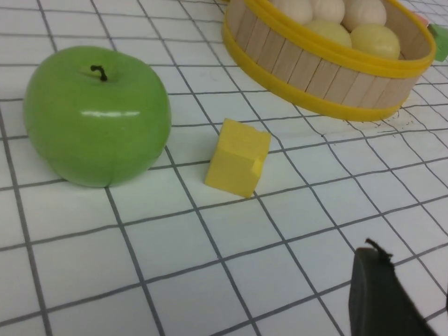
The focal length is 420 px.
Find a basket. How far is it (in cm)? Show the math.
Location: (325, 79)
Opposite edges: (234, 60), (432, 60)
Apparent size = 432 - 234 = 198 px
True size ~ 19.0 cm
Distance = focal length * true size / apparent size = 420 * 19.0 / 198 = 40.3 cm
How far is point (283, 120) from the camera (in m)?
0.37
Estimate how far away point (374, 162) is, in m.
0.37
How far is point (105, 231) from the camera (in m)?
0.23
